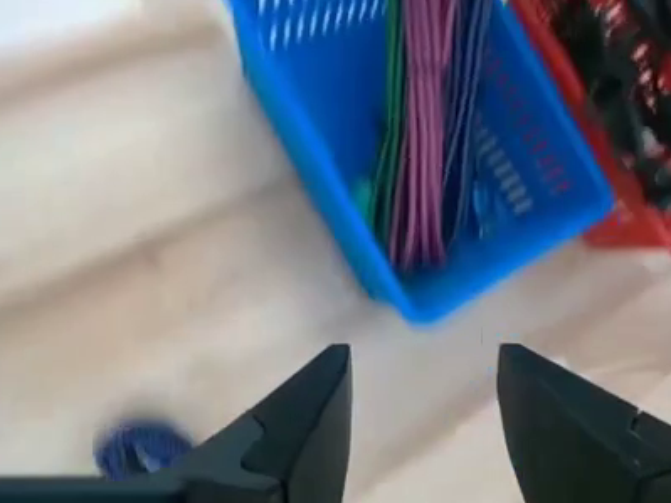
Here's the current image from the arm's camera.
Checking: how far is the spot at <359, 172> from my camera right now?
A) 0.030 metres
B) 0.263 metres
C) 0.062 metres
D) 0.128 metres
B)
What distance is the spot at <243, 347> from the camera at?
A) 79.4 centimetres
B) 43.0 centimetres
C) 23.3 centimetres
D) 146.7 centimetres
C)
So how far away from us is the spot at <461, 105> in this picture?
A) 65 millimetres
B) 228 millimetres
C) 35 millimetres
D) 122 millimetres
B)
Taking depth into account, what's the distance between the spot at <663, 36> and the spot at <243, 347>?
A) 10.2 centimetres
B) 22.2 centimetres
B)
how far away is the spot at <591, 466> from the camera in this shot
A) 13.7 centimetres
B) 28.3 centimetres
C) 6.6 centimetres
C)
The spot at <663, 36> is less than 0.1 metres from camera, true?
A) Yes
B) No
B)
